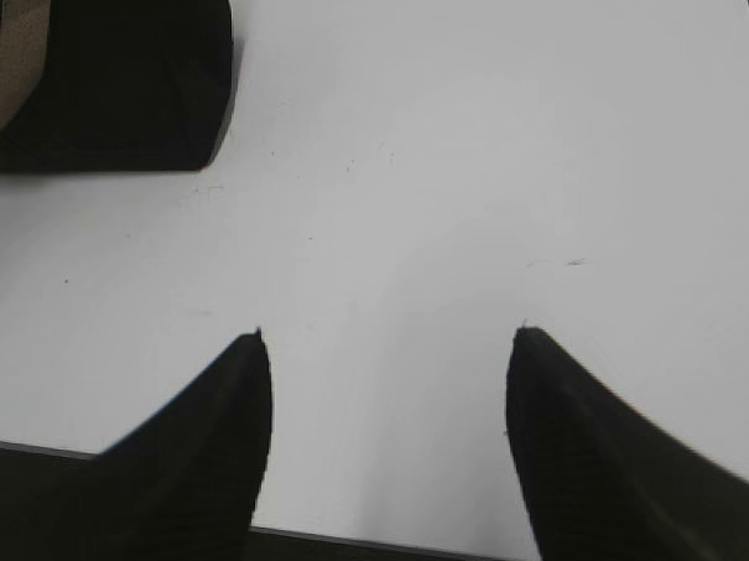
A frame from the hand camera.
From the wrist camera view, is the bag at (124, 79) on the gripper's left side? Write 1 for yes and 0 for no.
1

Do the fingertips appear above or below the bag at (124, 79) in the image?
Below.

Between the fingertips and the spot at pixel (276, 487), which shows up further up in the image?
The fingertips.

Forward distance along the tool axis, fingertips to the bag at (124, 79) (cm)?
About 28.5 centimetres.

